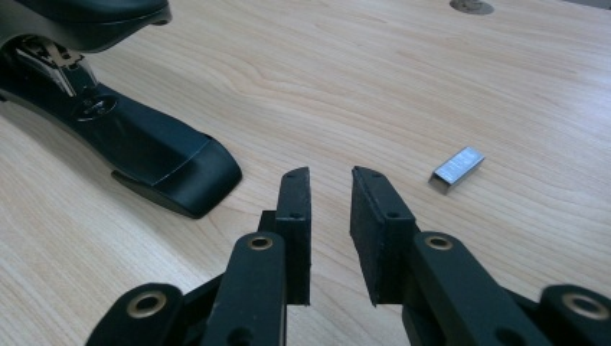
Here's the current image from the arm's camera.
which nearer the point at (x=548, y=62) or the point at (x=340, y=147): The point at (x=340, y=147)
the point at (x=474, y=327) distance to camera: 1.9 in
camera depth of the point at (x=284, y=92): 9.5 in
depth of the point at (x=193, y=178): 6.6 in
deeper of the point at (x=519, y=142) and the point at (x=203, y=172): The point at (x=519, y=142)
